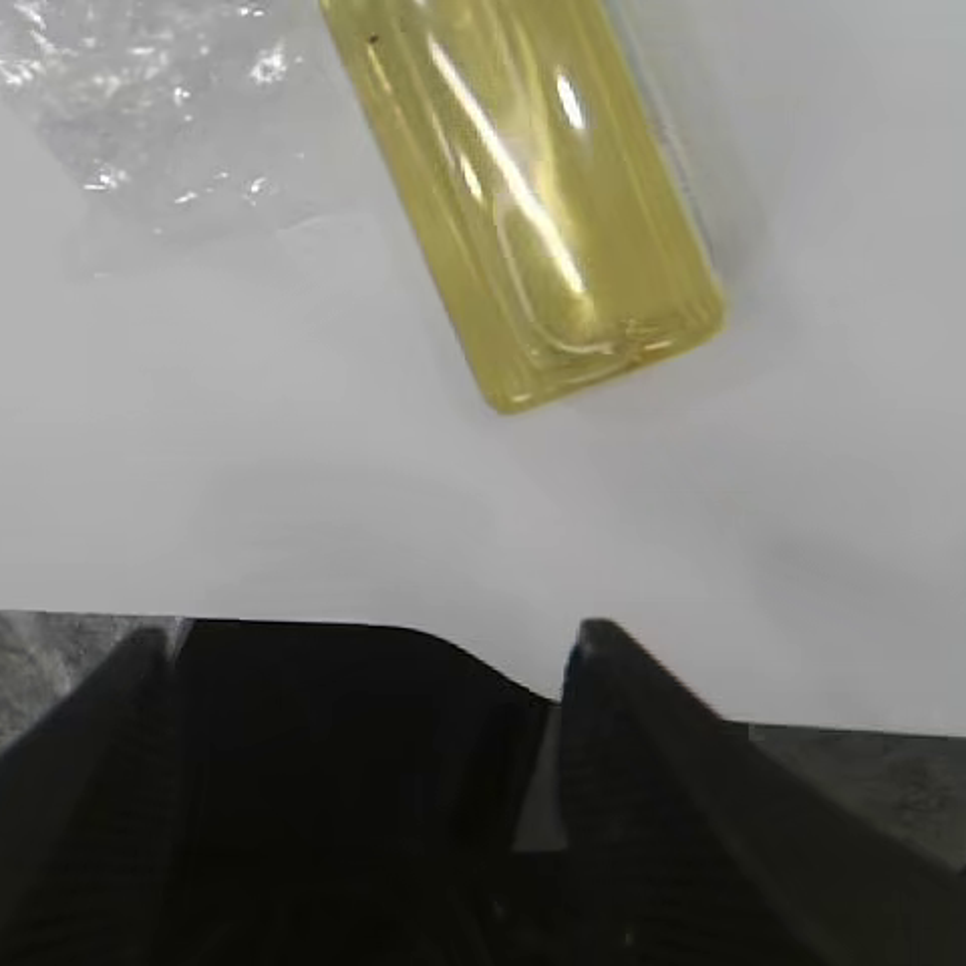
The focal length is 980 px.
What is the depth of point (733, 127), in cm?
25.5
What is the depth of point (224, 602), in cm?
34.0
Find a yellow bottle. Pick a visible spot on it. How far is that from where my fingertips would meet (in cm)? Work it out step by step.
Where the fingertips would meet: pixel (362, 652), depth ≈ 12.1 cm
Yellow bottle: pixel (504, 109), depth ≈ 21.8 cm
Ahead = object depth - fingertip depth = 21.8 - 12.1 = 9.7 cm
Right of the fingertips ≈ 3.0 cm
Down from the fingertips ≈ -9.9 cm
Distance = √(ahead² + right² + down²) = √(9.7² + 3.0² + (-9.9)²) = 14.2 cm
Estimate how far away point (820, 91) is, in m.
0.25
